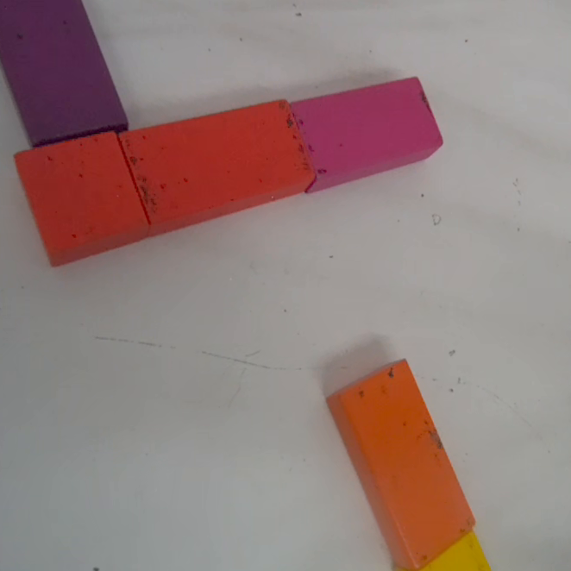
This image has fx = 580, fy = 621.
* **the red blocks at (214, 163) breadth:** 32 mm
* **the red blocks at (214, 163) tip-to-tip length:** 57 mm
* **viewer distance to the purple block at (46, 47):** 178 mm
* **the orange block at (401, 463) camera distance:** 195 mm
